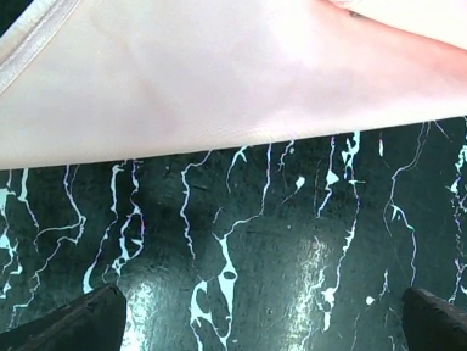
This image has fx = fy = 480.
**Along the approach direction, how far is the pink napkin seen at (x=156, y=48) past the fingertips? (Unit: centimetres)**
12.8

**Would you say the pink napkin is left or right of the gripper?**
left

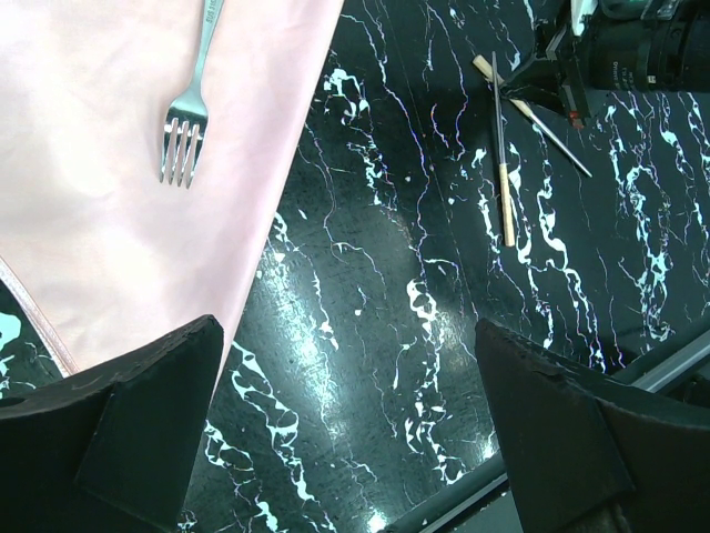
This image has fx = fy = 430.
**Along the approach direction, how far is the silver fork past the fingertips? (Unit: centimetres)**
19.3

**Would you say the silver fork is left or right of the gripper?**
left

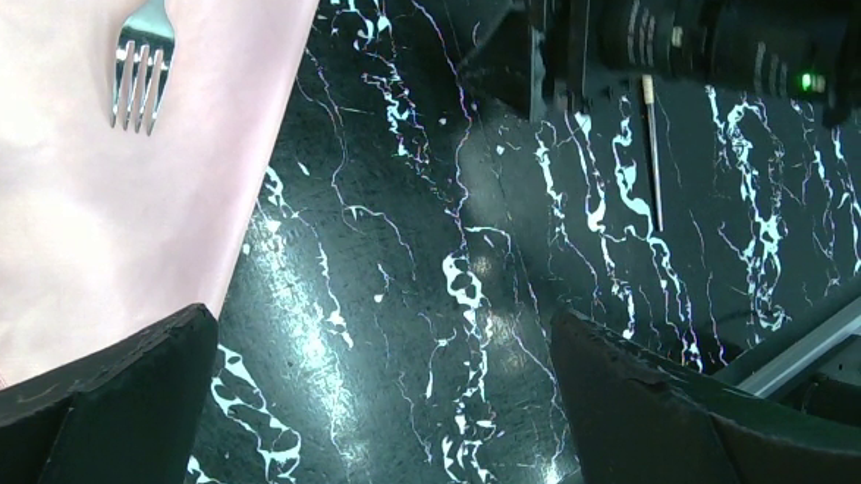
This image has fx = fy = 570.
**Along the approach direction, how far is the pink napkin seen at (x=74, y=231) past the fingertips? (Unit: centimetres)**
11.6

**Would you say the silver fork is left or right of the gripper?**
left

